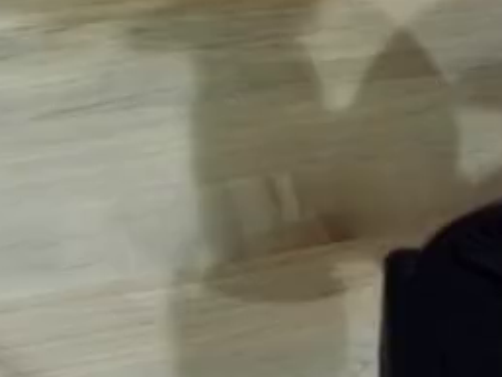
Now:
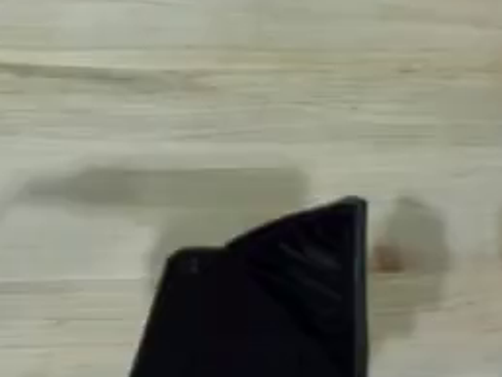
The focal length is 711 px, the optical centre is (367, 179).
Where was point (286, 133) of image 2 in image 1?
[190, 91]
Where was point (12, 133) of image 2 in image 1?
out of view
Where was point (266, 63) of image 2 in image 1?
[150, 0]
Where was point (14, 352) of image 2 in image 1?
out of view
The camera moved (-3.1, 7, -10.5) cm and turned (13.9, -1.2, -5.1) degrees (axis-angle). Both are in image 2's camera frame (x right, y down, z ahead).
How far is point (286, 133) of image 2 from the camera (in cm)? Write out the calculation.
In image 1: (190, 91)
Lens distortion: small
With the camera's turn undone = (190, 91) rotated by (-13.9, 1.2, 5.1) degrees = (207, 249)
Shift in y = 249 - 133 = 116 px
Pixels from centre = 249 - 179 = 70 px
Depth = (focal length * move down - pixels from centre * move ahead) / shift = (711 * 7 - 70 * (-10.5)) / 116 = (4977 - (-735)) / 116 = 5712 / 116 = 49.2 cm
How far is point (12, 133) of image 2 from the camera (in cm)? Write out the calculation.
In image 1: out of view, so can't triangulate
Depth ~ 44.8 cm
